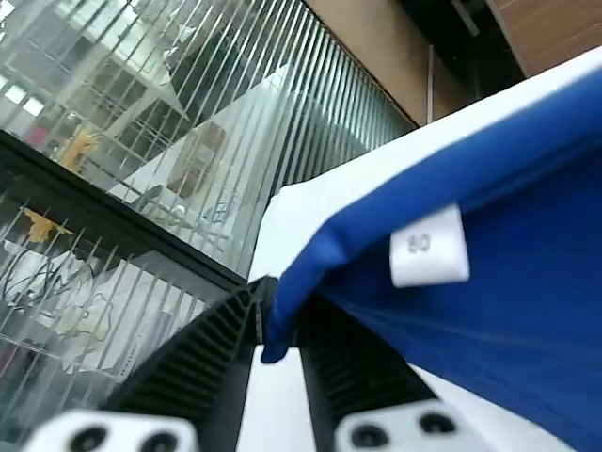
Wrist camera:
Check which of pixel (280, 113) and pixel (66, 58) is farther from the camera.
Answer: pixel (280, 113)
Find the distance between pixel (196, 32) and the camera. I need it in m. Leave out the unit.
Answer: 0.859
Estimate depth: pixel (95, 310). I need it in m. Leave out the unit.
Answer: 0.579
